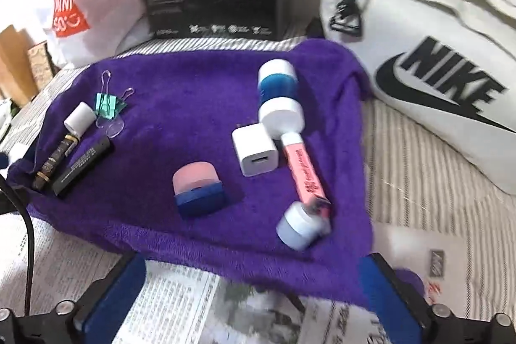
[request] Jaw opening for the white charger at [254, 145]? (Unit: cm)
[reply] 2.8 cm.
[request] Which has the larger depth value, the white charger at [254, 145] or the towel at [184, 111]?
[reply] The towel.
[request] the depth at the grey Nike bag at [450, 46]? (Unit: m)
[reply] 0.142 m.
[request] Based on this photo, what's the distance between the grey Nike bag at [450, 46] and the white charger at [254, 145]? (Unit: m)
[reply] 0.183 m.
